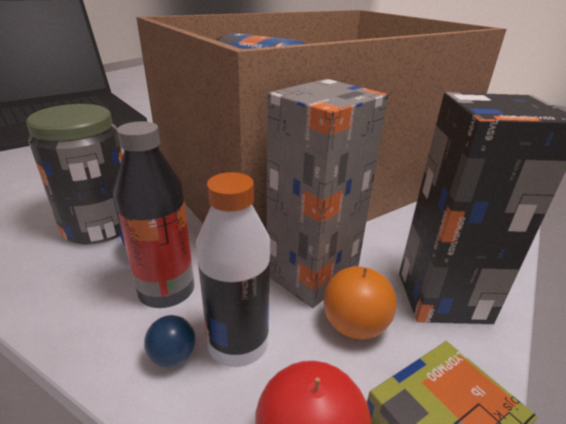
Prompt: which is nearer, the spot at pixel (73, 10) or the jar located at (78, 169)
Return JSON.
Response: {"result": "jar located at (78, 169)"}

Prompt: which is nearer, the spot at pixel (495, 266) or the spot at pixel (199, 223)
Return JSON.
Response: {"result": "spot at pixel (495, 266)"}

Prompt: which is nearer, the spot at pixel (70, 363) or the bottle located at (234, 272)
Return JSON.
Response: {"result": "bottle located at (234, 272)"}

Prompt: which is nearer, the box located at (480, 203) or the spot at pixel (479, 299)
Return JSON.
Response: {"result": "box located at (480, 203)"}

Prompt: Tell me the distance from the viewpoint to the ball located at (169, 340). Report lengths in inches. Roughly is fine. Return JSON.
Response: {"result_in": 11}

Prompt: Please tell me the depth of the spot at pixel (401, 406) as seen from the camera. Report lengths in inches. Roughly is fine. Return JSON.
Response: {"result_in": 10}

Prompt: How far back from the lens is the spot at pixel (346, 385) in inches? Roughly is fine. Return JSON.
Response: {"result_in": 9}

